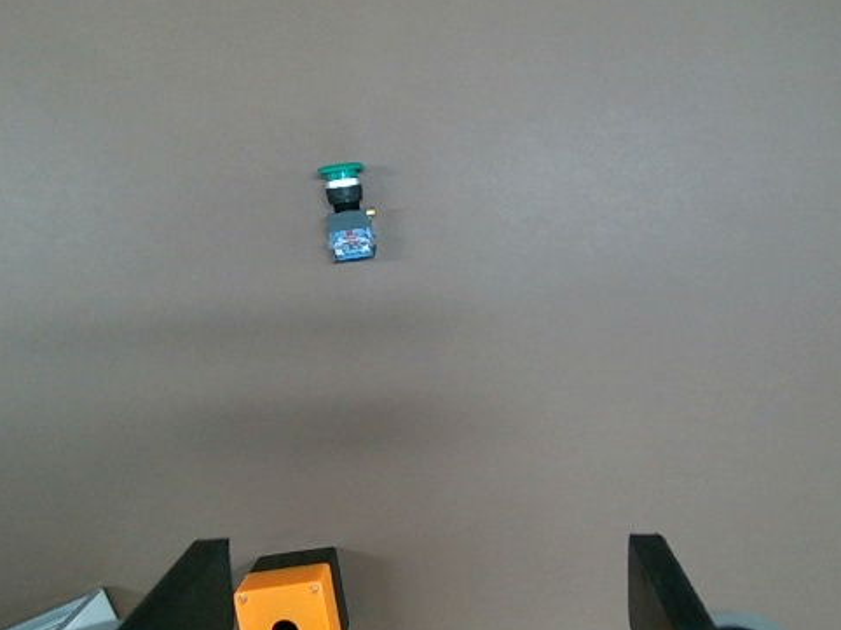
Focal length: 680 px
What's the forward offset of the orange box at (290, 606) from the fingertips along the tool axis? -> ~35.4 cm.
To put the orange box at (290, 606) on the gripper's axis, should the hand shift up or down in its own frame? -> Down.
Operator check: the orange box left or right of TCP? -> Left.
